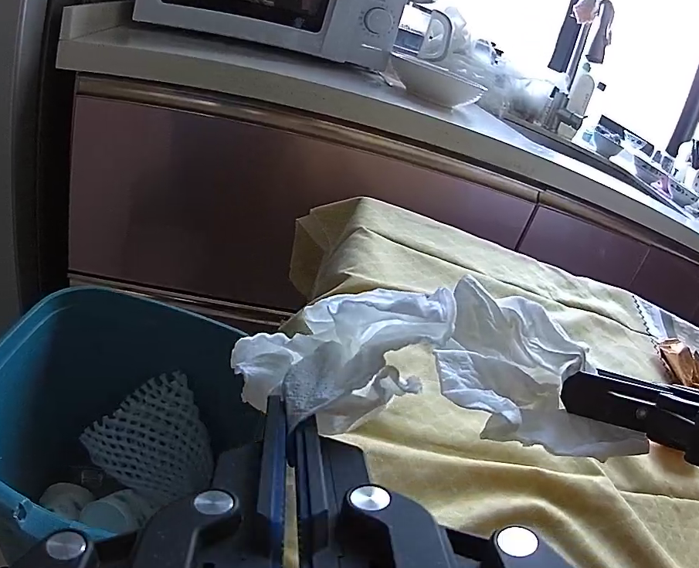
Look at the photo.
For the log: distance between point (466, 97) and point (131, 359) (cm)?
About 69.7 cm
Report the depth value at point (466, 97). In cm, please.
About 78.2 cm
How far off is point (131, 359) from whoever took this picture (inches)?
About 13.7 in
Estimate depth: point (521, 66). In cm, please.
About 111.5 cm
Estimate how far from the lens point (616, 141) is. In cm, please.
About 130.2 cm
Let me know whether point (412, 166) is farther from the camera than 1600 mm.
Nope
